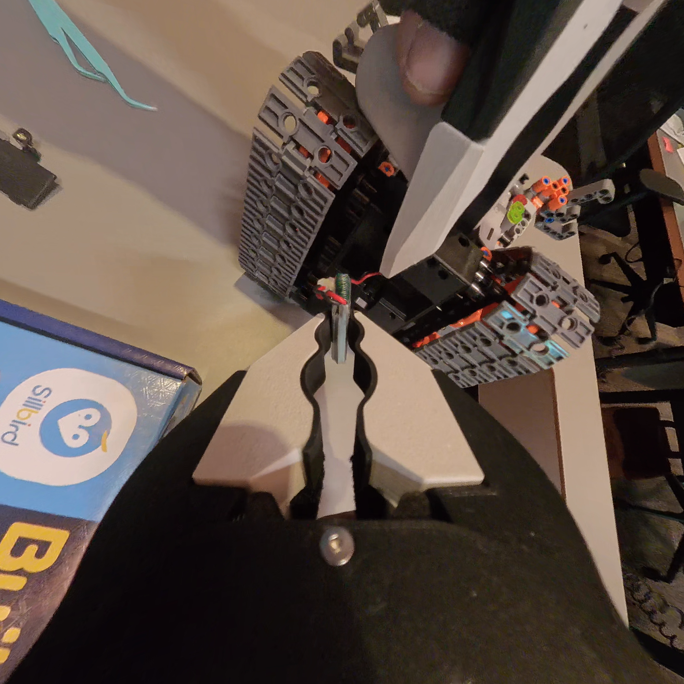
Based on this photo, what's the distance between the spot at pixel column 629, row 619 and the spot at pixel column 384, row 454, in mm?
My estimate is 2418 mm.

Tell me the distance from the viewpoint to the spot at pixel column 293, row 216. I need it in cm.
13.5 cm.

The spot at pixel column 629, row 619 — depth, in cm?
147.9 cm, roughly.

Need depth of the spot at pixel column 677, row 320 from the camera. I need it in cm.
Roughly 113.2 cm from the viewpoint.

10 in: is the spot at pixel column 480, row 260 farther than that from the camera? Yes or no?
No.

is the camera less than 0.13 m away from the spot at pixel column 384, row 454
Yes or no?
Yes.

